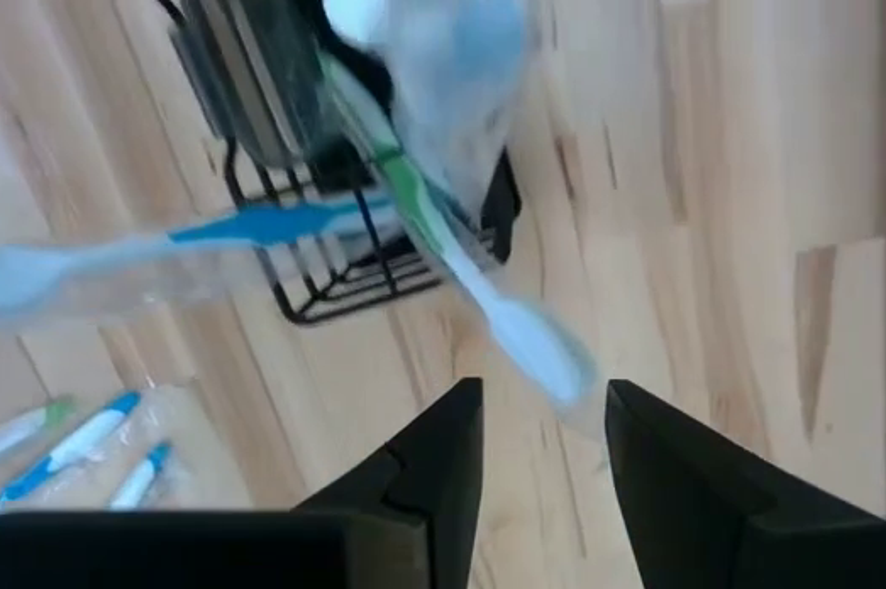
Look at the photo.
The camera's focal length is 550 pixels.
**Question:** Looking at this wrist-camera photo, should the end effector go up or down to be pointed right at the toothbrush seen at (80,442)? Answer in JSON.
**Answer:** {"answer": "down"}

**Question:** How should I move, left or right, to get my gripper in line with the toothbrush seen at (80,442)? Answer in JSON.
**Answer:** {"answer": "left"}

**Question:** What's the forward offset of the toothbrush seen at (80,442) from the fingertips along the tool axis? In cm, please. Answer in JSON.
**Answer:** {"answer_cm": 16.1}

